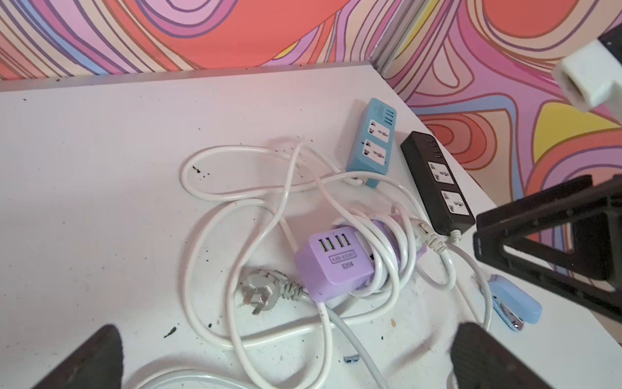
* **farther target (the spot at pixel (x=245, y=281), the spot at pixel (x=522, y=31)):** the spot at pixel (x=522, y=31)
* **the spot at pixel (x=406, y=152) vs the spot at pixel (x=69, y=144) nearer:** the spot at pixel (x=69, y=144)
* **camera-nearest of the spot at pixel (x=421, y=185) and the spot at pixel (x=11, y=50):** the spot at pixel (x=11, y=50)
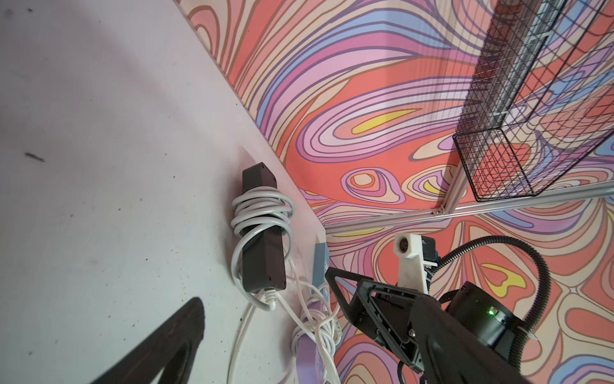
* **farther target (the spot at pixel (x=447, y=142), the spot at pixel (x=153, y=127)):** the spot at pixel (x=447, y=142)
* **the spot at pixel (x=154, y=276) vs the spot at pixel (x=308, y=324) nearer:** the spot at pixel (x=154, y=276)
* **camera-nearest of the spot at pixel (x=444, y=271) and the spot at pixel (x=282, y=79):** the spot at pixel (x=282, y=79)
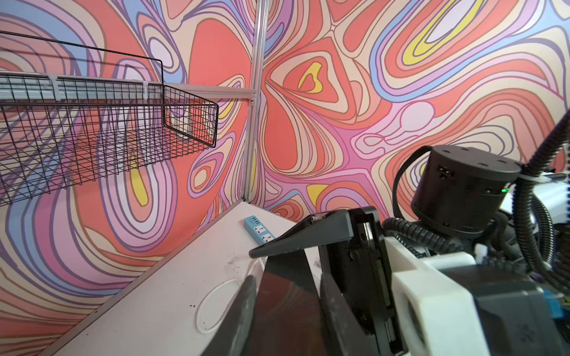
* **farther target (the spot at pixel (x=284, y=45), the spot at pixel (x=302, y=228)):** the spot at pixel (x=284, y=45)
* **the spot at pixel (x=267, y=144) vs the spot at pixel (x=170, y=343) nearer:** the spot at pixel (x=170, y=343)
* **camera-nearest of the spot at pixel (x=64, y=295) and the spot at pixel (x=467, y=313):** the spot at pixel (x=467, y=313)
